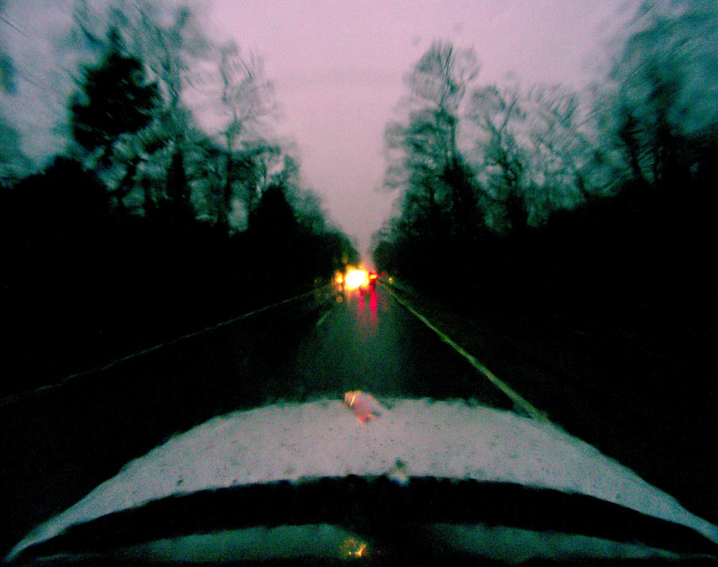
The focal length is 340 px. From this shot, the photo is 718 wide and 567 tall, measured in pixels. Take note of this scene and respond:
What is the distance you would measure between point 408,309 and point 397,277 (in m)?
23.2

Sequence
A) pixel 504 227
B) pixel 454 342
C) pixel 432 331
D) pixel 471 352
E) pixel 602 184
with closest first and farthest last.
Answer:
pixel 471 352
pixel 454 342
pixel 432 331
pixel 602 184
pixel 504 227

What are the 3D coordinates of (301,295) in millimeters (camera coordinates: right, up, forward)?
(-4206, -890, 24915)

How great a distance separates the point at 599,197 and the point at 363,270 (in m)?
19.1

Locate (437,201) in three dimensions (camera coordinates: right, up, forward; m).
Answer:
(10.01, 10.33, 42.44)

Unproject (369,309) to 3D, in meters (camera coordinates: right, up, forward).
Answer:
(0.91, -2.29, 30.05)

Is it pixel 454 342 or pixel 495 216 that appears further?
pixel 495 216

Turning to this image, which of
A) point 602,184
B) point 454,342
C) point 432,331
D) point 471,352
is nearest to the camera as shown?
point 471,352

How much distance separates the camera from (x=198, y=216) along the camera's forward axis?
22694mm

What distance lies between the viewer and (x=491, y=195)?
2455 centimetres

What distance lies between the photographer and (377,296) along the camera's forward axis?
98.4ft

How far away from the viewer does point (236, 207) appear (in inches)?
1165

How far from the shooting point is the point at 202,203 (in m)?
28.1

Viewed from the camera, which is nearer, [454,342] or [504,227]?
[454,342]

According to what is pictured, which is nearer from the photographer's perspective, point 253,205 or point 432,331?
point 432,331

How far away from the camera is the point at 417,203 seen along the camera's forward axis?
144ft

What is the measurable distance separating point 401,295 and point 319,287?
55.5 ft

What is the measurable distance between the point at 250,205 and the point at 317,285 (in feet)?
39.2

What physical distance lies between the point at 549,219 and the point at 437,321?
31.5 feet

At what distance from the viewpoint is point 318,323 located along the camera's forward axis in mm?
10335

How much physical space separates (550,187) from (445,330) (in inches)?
475

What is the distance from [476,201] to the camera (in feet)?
86.0

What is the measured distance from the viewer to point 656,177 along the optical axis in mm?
11890
